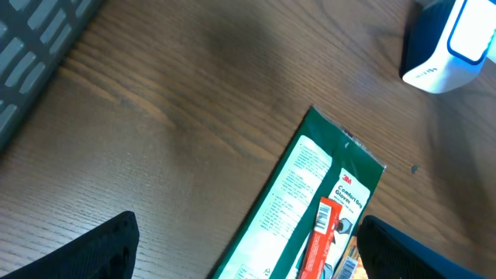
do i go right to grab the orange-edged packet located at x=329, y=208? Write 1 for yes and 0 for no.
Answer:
1
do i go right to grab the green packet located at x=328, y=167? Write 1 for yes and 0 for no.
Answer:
1
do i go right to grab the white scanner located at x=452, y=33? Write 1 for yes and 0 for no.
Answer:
1
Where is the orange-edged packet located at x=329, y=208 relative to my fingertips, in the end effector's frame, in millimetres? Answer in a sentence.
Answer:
You'd move 97 mm to the right, 134 mm down and 165 mm forward.
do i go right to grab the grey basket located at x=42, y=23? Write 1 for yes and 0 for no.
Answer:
0
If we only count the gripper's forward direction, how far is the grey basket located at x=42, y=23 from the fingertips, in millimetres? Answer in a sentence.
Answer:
The along-axis distance from the fingertips to the grey basket located at x=42, y=23 works out to 104 mm.
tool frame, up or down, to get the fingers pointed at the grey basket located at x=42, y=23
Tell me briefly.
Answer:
Go up.
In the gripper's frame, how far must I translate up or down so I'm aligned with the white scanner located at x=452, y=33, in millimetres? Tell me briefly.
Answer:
It's 54 mm up in the gripper's frame.
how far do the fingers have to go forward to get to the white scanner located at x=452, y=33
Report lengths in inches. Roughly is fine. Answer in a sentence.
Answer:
In the gripper's forward direction, the gap from the tips to the white scanner located at x=452, y=33 measures 11 in.
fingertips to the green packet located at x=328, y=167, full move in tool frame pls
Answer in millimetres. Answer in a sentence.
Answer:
Move 97 mm to the right, 95 mm down and 195 mm forward.
